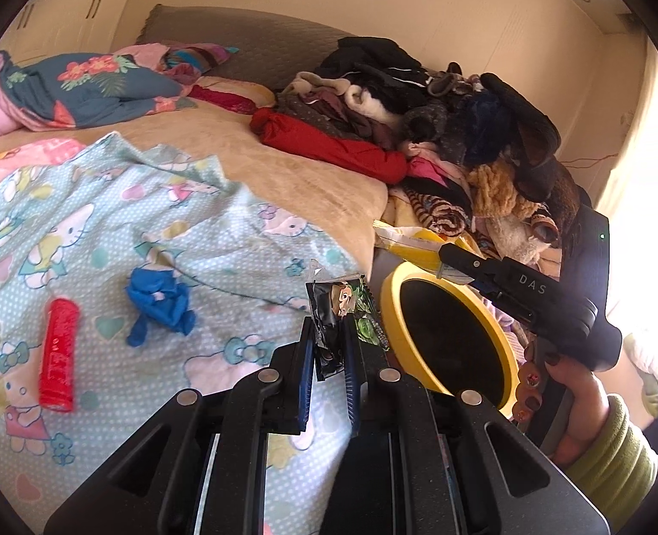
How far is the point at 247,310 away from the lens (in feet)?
0.78

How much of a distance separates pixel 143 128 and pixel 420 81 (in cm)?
94.4

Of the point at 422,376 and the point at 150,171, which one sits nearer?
the point at 422,376

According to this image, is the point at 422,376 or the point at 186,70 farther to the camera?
the point at 186,70

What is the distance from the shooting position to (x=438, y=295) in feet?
1.37

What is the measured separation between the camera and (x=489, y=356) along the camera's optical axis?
0.36 metres

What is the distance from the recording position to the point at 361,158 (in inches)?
30.49

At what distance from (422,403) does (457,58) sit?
1.81 metres

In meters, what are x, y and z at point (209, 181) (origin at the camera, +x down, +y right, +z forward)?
(-0.144, -0.199, 0.392)

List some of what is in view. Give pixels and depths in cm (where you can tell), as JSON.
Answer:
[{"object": "red tube", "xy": [58, 355]}, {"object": "light blue sheet", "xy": [111, 230], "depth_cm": 21.5}, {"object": "green sleeve", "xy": [616, 457]}, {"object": "crumpled blue glove", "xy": [159, 305], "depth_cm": 17.9}, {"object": "dark wrapper", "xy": [340, 310], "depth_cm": 12.0}]

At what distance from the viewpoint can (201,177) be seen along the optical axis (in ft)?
1.26

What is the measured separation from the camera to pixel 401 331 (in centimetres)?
25.0

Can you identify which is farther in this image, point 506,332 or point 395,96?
point 395,96

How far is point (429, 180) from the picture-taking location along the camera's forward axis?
2.734 feet

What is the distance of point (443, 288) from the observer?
0.41 metres

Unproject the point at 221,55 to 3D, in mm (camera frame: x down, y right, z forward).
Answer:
(-1185, -599, 1020)

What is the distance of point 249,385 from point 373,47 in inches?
48.37

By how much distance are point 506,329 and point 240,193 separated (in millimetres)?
750
